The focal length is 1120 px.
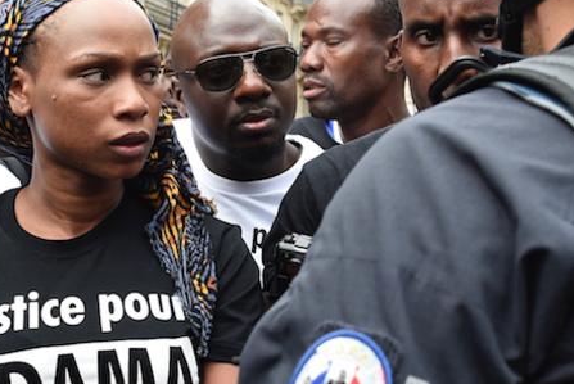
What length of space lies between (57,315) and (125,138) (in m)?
0.44

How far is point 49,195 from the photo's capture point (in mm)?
2586

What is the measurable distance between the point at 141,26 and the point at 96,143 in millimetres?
306

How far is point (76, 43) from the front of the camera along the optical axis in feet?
8.45

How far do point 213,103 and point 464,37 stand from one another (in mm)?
989

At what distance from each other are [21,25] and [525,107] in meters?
1.57

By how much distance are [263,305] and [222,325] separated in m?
0.17

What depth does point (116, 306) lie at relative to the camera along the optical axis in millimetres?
2413

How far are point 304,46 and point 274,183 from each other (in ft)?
3.35

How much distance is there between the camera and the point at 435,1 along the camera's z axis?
10.4 ft

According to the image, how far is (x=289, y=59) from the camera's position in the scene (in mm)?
3905

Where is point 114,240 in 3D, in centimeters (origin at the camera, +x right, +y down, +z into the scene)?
(-39, 11, 257)

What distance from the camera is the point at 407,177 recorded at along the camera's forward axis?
1.33m

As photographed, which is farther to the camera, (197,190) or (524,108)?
(197,190)

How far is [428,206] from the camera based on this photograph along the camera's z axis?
51.1 inches

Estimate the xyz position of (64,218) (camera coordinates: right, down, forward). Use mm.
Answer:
(-506, 62, 2580)

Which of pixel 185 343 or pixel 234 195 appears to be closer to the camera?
pixel 185 343

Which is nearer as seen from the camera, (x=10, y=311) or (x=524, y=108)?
(x=524, y=108)

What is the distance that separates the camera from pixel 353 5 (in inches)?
173

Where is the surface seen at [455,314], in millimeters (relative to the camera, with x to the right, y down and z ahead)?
(187, 136, 1238)

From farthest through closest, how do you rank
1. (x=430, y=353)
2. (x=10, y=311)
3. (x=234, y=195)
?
(x=234, y=195) → (x=10, y=311) → (x=430, y=353)

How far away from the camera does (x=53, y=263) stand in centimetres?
247

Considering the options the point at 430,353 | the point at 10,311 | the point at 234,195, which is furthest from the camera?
the point at 234,195
